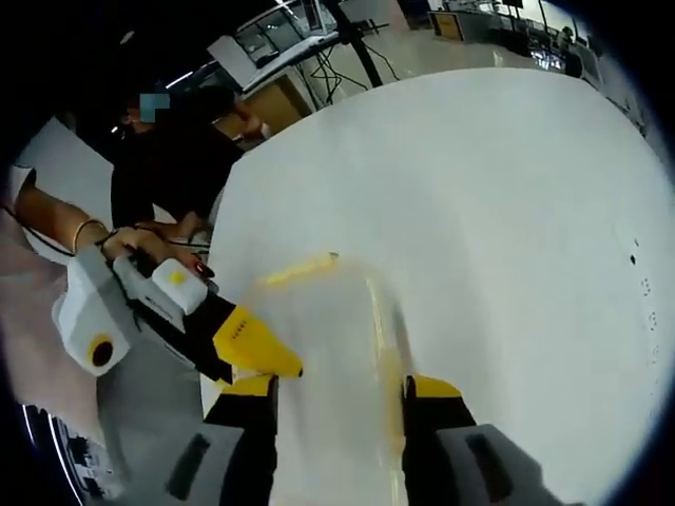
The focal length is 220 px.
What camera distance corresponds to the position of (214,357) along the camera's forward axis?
5.40 inches

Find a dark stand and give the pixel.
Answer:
(359, 43)

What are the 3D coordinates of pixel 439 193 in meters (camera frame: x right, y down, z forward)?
(0.103, -0.079, 0.203)

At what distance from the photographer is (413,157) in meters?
0.234

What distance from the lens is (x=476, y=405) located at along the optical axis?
0.122 m

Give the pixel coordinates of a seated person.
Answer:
(173, 158)

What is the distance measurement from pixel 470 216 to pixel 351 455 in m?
0.243

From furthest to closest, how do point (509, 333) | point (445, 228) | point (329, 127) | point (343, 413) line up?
point (329, 127) → point (445, 228) → point (343, 413) → point (509, 333)

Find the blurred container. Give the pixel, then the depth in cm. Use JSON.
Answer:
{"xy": [328, 348], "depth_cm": 19.0}

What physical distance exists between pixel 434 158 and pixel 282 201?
21.1 cm

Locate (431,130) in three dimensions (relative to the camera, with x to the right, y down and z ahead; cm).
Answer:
(12.8, -19.2, 24.1)

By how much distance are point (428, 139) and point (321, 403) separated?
0.325m

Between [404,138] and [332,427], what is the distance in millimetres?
343

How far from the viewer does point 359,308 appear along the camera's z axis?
0.635ft

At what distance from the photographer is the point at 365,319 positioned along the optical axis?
187mm

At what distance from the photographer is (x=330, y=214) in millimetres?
250

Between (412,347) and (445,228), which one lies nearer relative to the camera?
(412,347)

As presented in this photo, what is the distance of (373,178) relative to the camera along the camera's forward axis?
0.245 metres

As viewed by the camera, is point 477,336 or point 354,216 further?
point 354,216

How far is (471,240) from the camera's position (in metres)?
0.172
